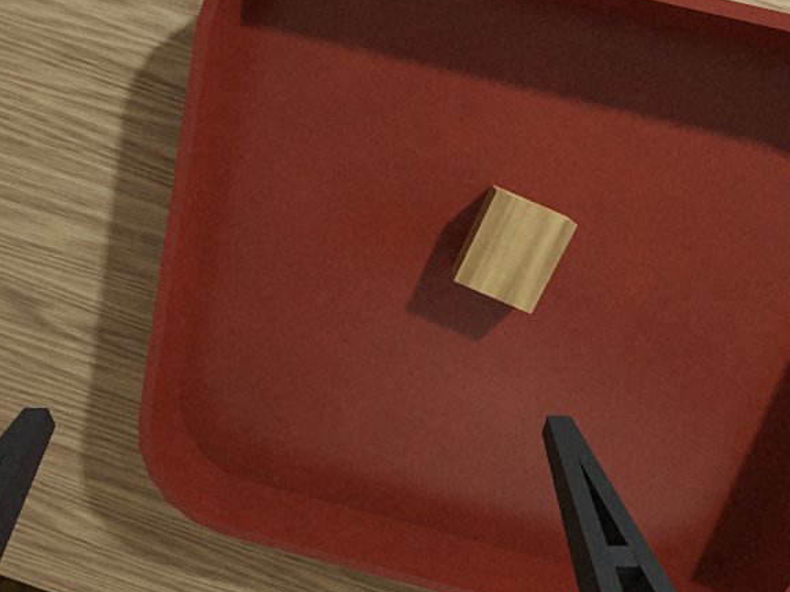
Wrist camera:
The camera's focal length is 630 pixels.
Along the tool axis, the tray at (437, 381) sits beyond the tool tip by 125 mm.
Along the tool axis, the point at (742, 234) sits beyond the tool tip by 145 mm.
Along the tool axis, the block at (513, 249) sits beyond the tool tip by 134 mm.
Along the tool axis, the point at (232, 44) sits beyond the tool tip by 194 mm.
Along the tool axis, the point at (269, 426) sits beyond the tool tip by 120 mm.
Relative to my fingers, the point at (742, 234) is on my right.
